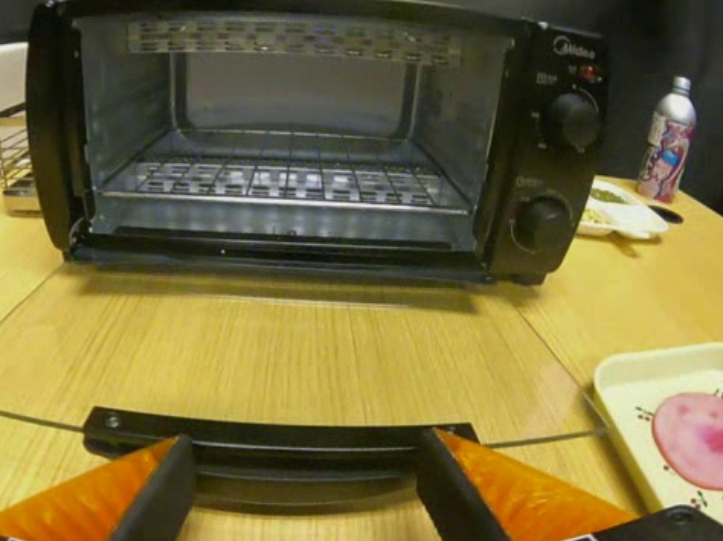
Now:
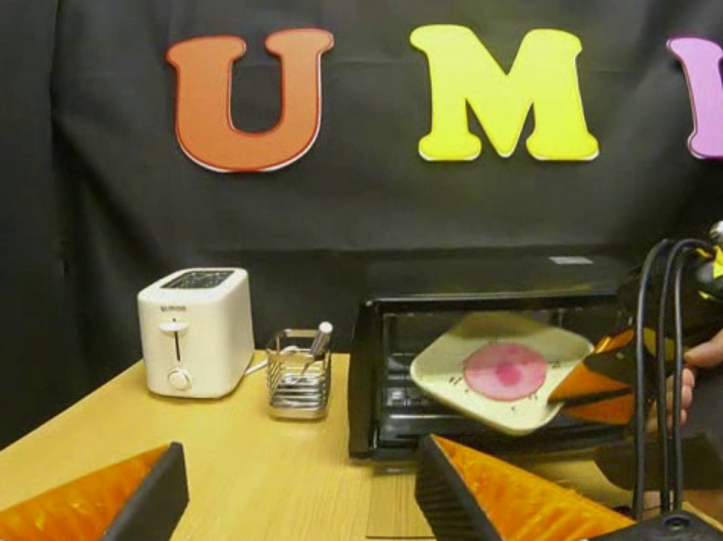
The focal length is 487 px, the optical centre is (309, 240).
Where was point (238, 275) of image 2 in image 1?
[12, 48]
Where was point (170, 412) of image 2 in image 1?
out of view
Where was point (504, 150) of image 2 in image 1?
out of view
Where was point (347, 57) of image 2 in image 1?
out of view
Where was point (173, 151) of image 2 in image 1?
out of view
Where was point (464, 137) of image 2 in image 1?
out of view
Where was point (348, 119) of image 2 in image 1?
out of view
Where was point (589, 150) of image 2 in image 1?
out of view
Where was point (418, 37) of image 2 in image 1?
out of view
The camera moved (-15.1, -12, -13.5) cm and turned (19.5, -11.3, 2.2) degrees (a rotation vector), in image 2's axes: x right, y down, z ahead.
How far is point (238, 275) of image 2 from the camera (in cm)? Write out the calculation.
Match in image 1: (12, 48)
Lens distortion: too large to triangulate
Depth ≈ 70.7 cm
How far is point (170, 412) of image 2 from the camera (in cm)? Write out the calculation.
Match in image 1: out of view, so can't triangulate
Depth ≈ 53.8 cm
